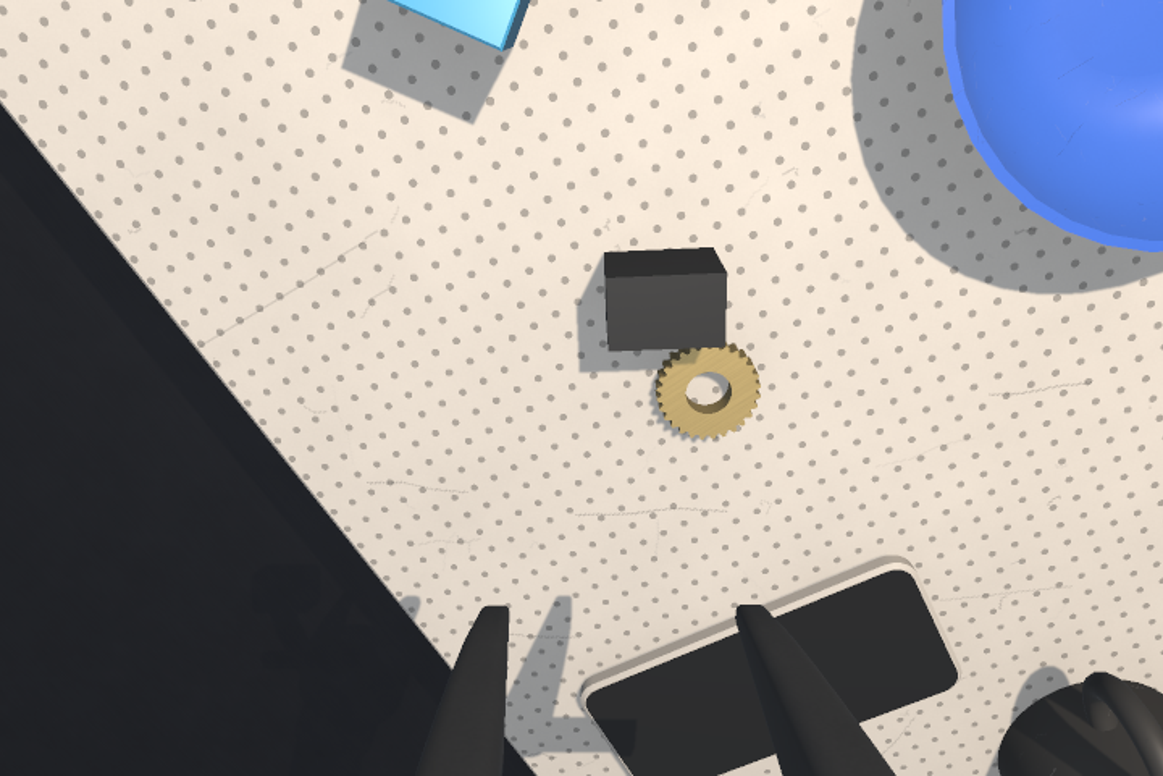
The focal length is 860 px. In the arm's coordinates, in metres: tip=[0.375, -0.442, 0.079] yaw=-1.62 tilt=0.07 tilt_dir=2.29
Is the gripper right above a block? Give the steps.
Block: at (664, 299)
Spot straight below the gripper: (606, 361)
Gap right in the picture ~ 0.014 m
Gap up in the picture ~ 0.032 m
Picture right, in the arm's axes = (cos(yaw), sin(yaw)) = (cos(-1.62), sin(-1.62)) = (-0.049, -0.999)
Picture up, in the arm's axes = (-sin(yaw), cos(yaw)) = (0.999, -0.049)
Move = gap right * picture right + gap up * picture up = 0.014 * (-0.049, -0.999) + 0.032 * (0.999, -0.049) = (0.031, -0.016) m
Goal = tip + move = (0.375, -0.442) + (0.031, -0.016) = (0.406, -0.458) m
Length of the move = sqrt(0.031**2 + (-0.016)**2) = 0.035 m
Lined up (within 0.02 m)? 0.035 >= 0.02, so no
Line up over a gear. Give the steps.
Gear: at (714, 413)
Spot straight below the gripper: (606, 361)
Gap right in the picture ~ 0.037 m
Gap up in the picture ~ -0.015 m
Picture right, in the arm's axes = (cos(yaw), sin(yaw)) = (cos(-1.62), sin(-1.62)) = (-0.049, -0.999)
Picture up, in the arm's axes = (-sin(yaw), cos(yaw)) = (0.999, -0.049)
Move = gap right * picture right + gap up * picture up = 0.037 * (-0.049, -0.999) + (-0.015) * (0.999, -0.049) = (-0.017, -0.036) m
Goal = tip + move = (0.375, -0.442) + (-0.017, -0.036) = (0.358, -0.478) m
Length of the move = sqrt((-0.017)**2 + (-0.036)**2) = 0.040 m
Lined up before moving (within 0.02 m)? 0.040 >= 0.02, so no
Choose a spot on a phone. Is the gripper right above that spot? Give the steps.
Phone: at (711, 686)
Spot straight below the gripper: (606, 361)
Gap right in the picture ~ 0.047 m
Gap up in the picture ~ -0.134 m
Picture right, in the arm's axes = (cos(yaw), sin(yaw)) = (cos(-1.62), sin(-1.62)) = (-0.049, -0.999)
Picture up, in the arm's axes = (-sin(yaw), cos(yaw)) = (0.999, -0.049)
Move = gap right * picture right + gap up * picture up = 0.047 * (-0.049, -0.999) + (-0.134) * (0.999, -0.049) = (-0.136, -0.040) m
Goal = tip + move = (0.375, -0.442) + (-0.136, -0.040) = (0.239, -0.482) m
Length of the move = sqrt((-0.136)**2 + (-0.040)**2) = 0.142 m
Lined up (within 0.02 m)? 0.142 >= 0.02, so no
